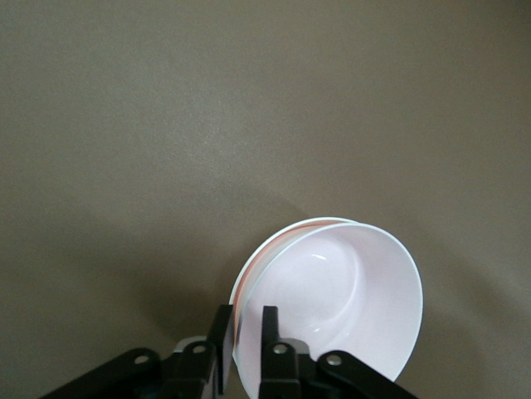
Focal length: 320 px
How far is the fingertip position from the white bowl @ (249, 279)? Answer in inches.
approx. 0.9 in

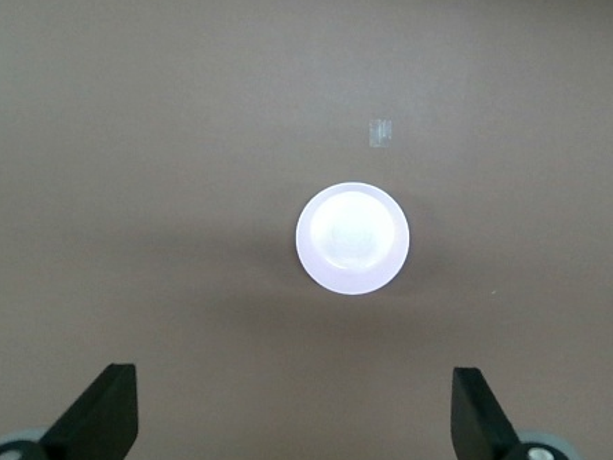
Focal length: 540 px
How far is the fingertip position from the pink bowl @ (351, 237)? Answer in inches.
approx. 17.1 in

